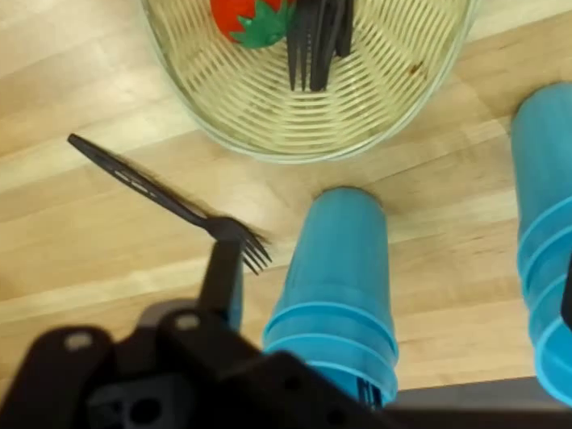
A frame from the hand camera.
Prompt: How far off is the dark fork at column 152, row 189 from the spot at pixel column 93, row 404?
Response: 337 mm

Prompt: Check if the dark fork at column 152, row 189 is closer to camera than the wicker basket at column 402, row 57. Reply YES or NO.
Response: NO

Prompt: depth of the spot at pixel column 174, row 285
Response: It's roughly 498 mm from the lens.

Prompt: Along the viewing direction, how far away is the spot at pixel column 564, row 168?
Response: Estimated at 262 mm.

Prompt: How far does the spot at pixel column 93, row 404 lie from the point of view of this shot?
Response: It's about 97 mm away.

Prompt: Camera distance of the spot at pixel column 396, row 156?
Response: It's roughly 378 mm from the lens.

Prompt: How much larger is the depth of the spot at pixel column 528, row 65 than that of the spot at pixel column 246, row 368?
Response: 232 mm farther.

